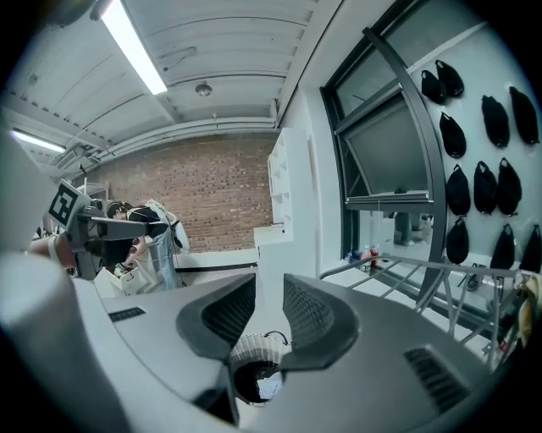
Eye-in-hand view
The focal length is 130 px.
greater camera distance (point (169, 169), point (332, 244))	point (169, 169)
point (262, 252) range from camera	118 cm
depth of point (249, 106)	188 cm
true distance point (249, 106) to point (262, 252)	236 cm
